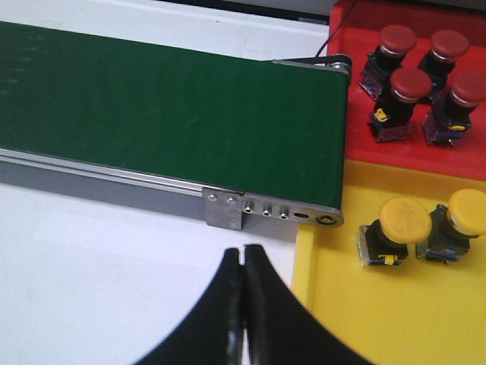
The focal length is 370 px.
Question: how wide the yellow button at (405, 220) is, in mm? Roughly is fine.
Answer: 36

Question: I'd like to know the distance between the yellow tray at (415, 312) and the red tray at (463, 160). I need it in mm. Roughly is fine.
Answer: 177

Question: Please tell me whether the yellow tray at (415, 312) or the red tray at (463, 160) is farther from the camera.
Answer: red tray

